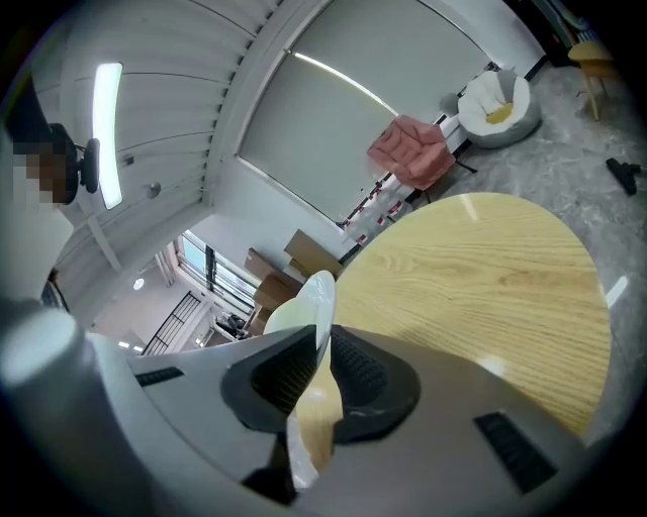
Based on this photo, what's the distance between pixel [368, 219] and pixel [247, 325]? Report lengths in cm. Around 336.5 cm.
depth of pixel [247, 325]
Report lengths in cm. Around 311.7 cm.
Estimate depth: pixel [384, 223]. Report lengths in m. Around 1.821 m.
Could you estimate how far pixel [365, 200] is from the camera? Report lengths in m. Around 2.060 m.
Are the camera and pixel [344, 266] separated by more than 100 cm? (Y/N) Y.
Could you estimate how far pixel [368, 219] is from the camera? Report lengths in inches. Around 73.6 in.
